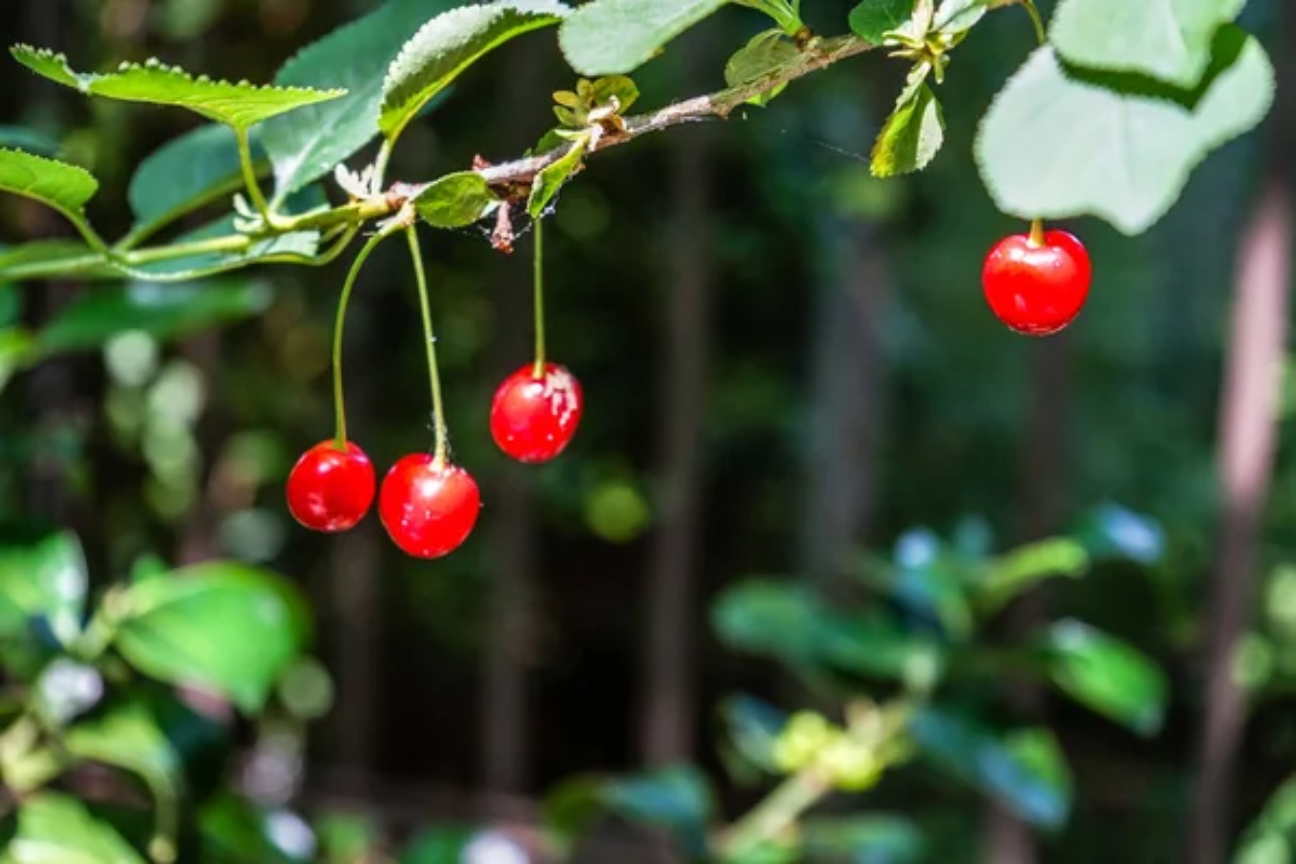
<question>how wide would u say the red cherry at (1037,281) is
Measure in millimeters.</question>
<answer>Around 20 mm across.</answer>
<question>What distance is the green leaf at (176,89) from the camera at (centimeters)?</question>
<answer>About 38.1 cm.</answer>
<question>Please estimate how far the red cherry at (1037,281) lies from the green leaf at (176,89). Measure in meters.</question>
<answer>I get 0.160 m.</answer>
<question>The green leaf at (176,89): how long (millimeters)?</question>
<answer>Looks like 58 mm.</answer>
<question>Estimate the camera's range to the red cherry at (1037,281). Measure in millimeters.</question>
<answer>The camera is 401 mm from the red cherry at (1037,281).</answer>
